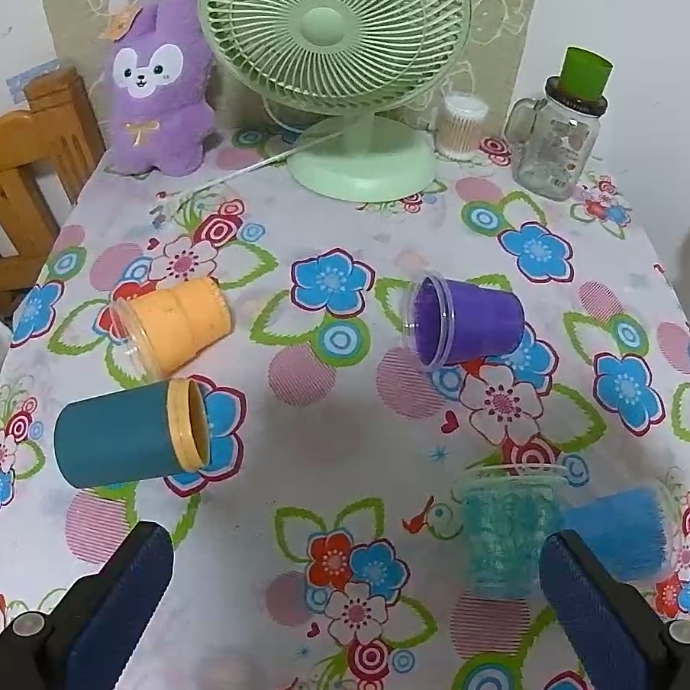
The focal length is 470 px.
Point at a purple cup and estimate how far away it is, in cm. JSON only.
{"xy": [456, 322], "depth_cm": 32.4}
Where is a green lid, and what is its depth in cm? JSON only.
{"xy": [583, 74], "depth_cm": 36.1}
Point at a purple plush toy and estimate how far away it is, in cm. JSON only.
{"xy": [159, 67], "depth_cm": 39.2}
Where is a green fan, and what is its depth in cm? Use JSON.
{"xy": [333, 1], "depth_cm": 24.9}
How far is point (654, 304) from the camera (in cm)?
43.2
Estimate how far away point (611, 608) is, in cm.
7.5
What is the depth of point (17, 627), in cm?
6.2
